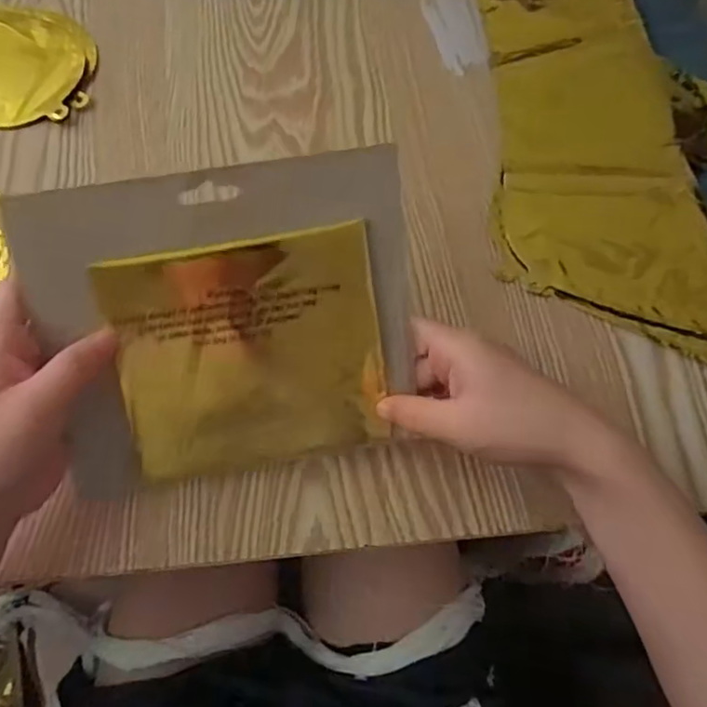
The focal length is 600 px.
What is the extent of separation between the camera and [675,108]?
51.6cm

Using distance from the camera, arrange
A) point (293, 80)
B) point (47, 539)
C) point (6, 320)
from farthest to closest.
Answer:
point (293, 80)
point (47, 539)
point (6, 320)

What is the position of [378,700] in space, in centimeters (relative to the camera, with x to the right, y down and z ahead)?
(1.5, 24.6, 45.4)

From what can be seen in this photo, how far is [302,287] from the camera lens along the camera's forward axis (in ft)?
1.012

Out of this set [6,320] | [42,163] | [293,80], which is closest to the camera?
[6,320]

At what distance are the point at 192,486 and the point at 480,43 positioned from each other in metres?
0.424

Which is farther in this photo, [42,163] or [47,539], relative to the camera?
[42,163]

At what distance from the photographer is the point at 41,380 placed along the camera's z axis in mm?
265

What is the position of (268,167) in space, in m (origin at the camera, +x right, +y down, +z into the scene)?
(-0.043, -0.092, 0.288)

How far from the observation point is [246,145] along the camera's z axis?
1.437 ft

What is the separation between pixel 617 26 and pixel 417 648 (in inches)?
20.99

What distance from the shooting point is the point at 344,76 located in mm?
476

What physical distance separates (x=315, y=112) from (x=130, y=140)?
0.473 ft

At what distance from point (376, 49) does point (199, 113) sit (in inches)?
6.31

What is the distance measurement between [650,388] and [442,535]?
171 millimetres

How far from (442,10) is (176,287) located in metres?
0.384

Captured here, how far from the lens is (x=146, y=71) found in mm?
450

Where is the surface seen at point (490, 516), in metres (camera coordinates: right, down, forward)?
(0.078, 0.093, 0.368)

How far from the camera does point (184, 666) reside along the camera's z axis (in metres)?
0.439

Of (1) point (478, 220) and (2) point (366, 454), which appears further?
(1) point (478, 220)

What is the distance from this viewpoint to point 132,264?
275mm

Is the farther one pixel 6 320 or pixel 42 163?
pixel 42 163

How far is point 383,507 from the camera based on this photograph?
0.361 m
